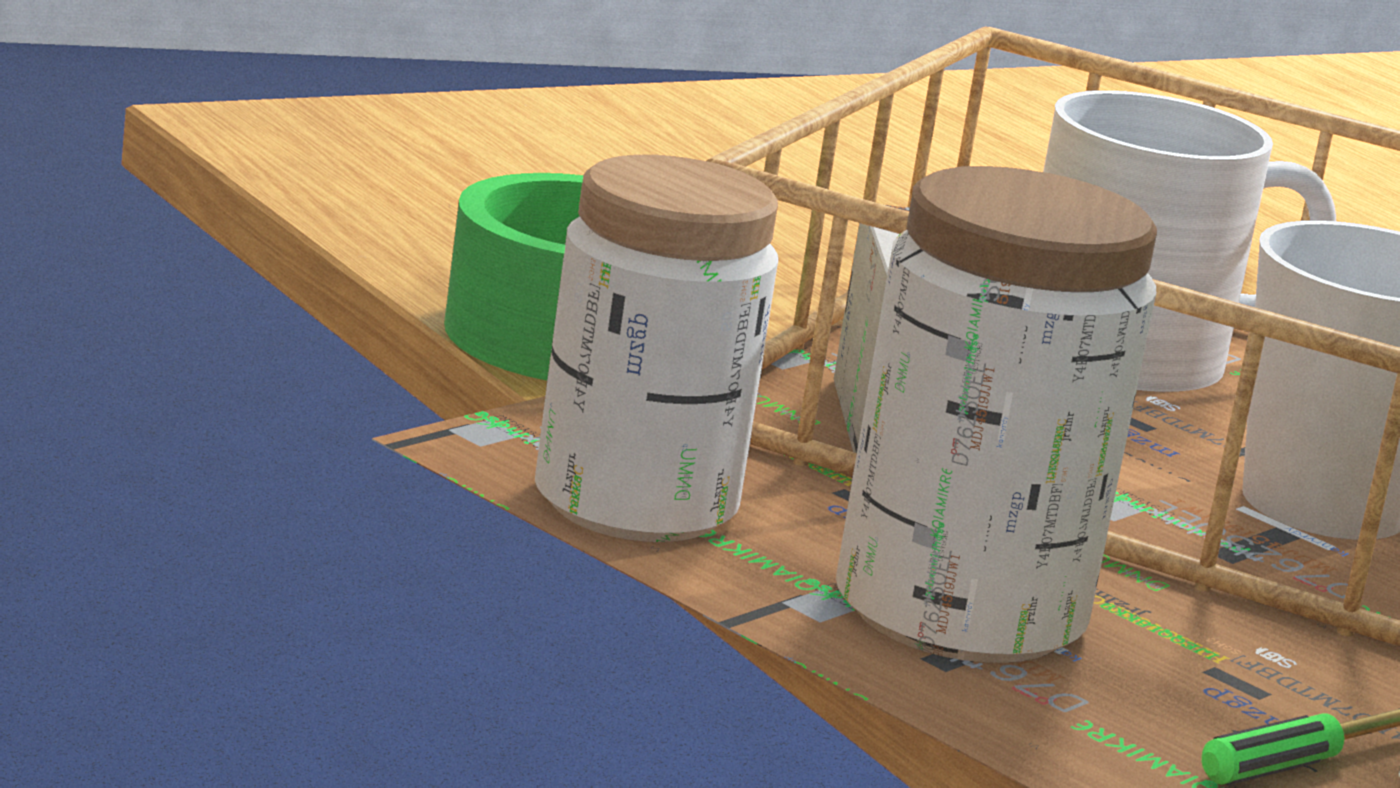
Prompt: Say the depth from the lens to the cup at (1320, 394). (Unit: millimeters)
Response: I'd estimate 1081 mm.

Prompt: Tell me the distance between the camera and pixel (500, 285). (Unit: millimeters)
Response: 1132 mm or so.

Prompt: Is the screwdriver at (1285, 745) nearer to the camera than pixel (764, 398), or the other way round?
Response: Should be the screwdriver at (1285, 745).

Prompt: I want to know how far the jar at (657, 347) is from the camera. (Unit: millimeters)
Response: Around 987 mm.

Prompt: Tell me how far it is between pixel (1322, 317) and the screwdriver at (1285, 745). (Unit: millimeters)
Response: That's roughly 200 mm.

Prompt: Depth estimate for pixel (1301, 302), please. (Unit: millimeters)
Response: It's roughly 1074 mm from the lens.

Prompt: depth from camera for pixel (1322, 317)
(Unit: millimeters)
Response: Roughly 1070 mm from the viewpoint.

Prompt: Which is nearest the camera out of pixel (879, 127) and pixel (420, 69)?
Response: Pixel (879, 127) is nearer the lens.

